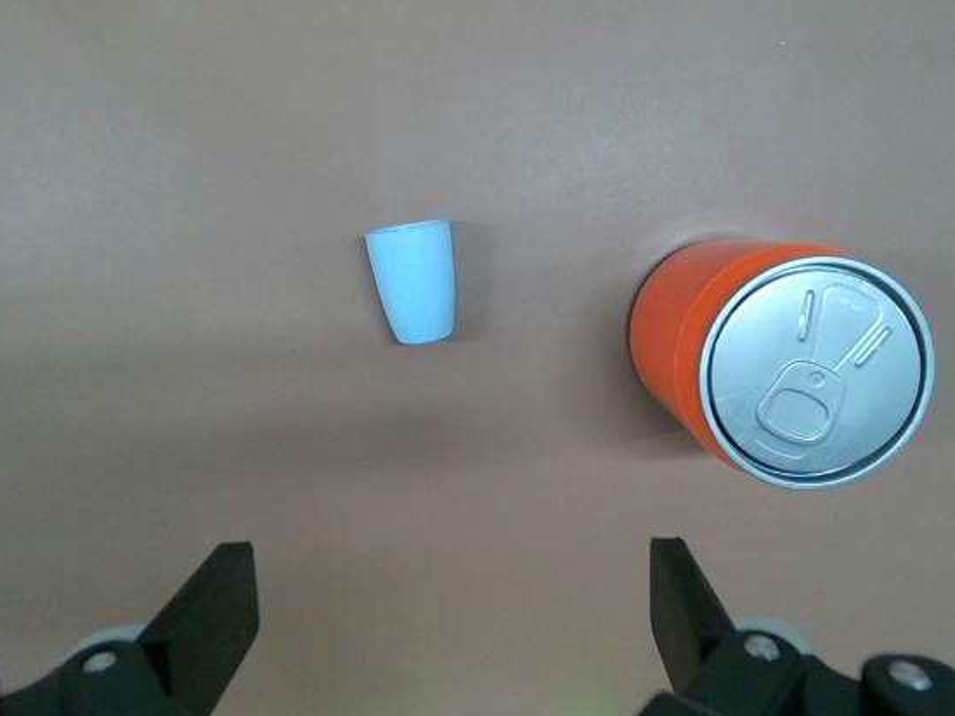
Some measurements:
Question: I'm about to grab the small light-blue cup. How wide is it? Measure in inches. Leave out the unit.
Answer: 2.7

Question: Ranking the small light-blue cup and the can by distance from the camera, which comes out farther?
Answer: small light-blue cup

Question: What's the overall length of the small light-blue cup? Measure in inches. Leave out the unit.
Answer: 4.3

Question: Could you tell me the width of the can? Measure in inches. Leave out the unit.
Answer: 6.5

Question: Give an estimate of the overall length of the can. Measure in inches. Leave out the unit.
Answer: 9.9

